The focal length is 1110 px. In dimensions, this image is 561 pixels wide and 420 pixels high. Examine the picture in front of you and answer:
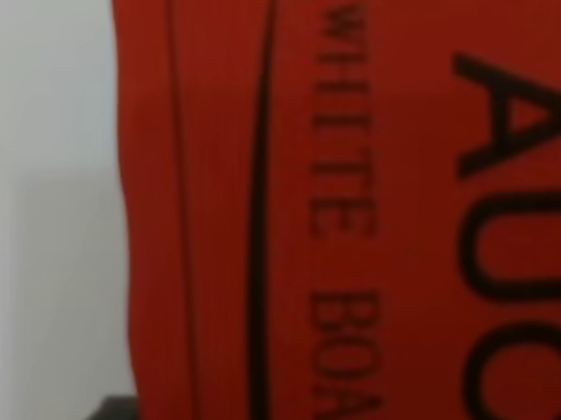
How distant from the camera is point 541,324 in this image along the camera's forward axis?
96 mm

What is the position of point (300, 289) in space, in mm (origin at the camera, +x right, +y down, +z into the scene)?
(2, 7, 98)

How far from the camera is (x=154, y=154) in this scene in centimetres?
9.9

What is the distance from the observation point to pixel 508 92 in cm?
9.5

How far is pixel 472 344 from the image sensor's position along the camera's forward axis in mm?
97

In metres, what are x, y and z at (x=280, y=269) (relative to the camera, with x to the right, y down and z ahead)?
(0.000, 0.005, 0.098)

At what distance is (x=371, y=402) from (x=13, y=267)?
0.066 meters

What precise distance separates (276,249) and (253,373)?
1.1 cm

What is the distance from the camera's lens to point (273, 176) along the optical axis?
0.319ft

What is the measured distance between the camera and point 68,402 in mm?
149

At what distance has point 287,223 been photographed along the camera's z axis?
98mm

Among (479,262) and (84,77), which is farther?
(84,77)

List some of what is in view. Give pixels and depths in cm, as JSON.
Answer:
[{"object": "eraser", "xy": [408, 201], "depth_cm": 9.6}]

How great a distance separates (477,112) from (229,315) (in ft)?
0.092

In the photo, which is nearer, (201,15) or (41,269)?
(201,15)

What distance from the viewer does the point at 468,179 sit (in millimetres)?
96
